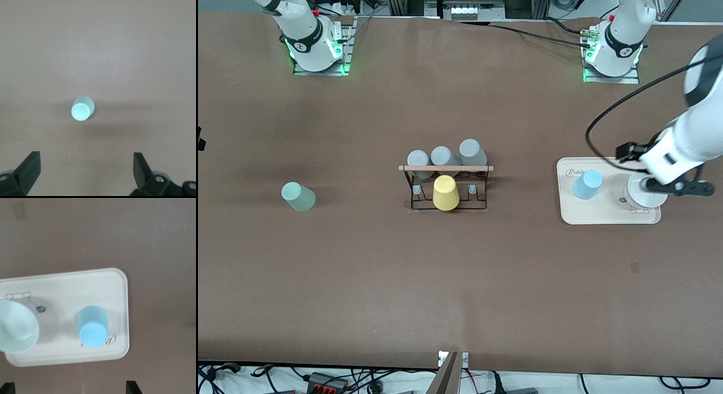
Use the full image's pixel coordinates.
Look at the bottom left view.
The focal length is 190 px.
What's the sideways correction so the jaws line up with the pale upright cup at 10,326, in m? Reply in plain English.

Compared with the fingertips, the pale upright cup at 10,326 sits off to the side by 0.159 meters left.

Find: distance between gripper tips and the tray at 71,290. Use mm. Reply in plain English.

The tray at 71,290 is located 279 millimeters from the end effector's fingertips.

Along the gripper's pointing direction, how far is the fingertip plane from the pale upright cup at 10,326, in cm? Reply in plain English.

Along the gripper's pointing direction, the pale upright cup at 10,326 lies ahead of the fingertips by 26.8 centimeters.

